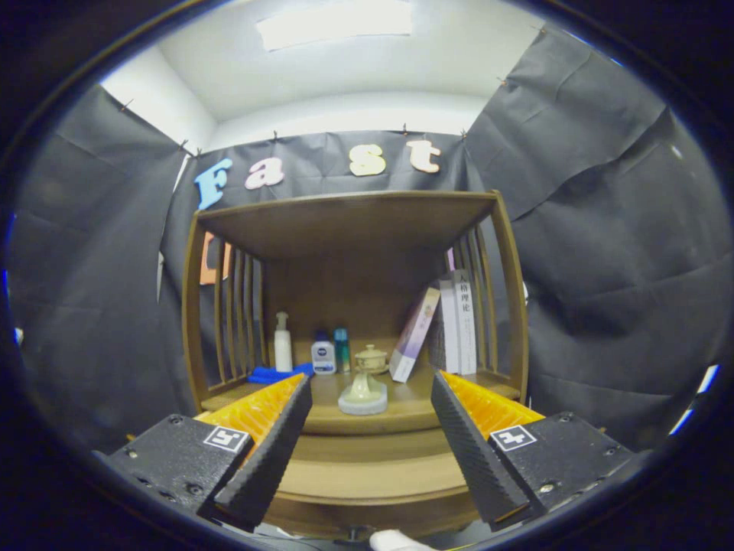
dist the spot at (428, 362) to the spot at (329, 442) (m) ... 0.41
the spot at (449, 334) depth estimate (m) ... 0.49
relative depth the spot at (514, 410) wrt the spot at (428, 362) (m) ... -0.55
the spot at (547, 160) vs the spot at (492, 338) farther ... spot at (547, 160)
